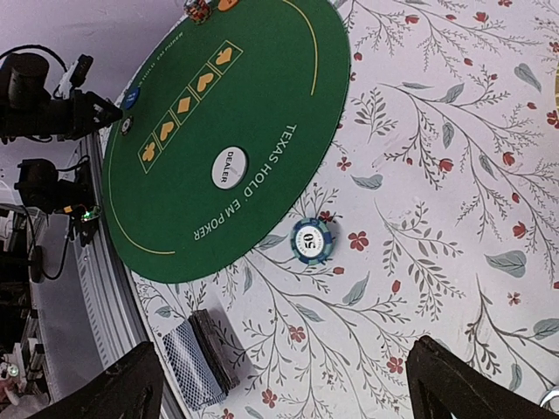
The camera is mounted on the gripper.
[INFO] the spot at pixel (352, 139) depth estimate: 254 mm
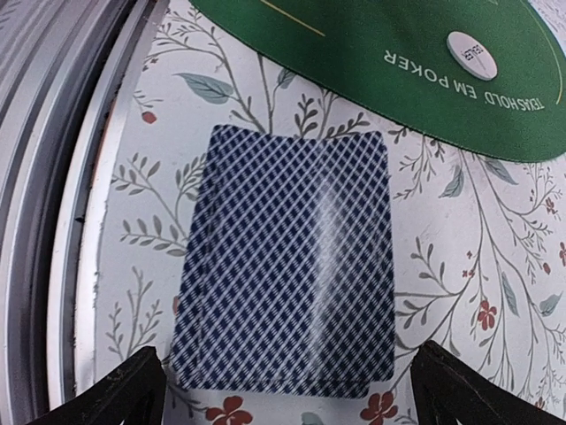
[INFO] the spot at pixel (388, 285) depth estimate: 86 mm
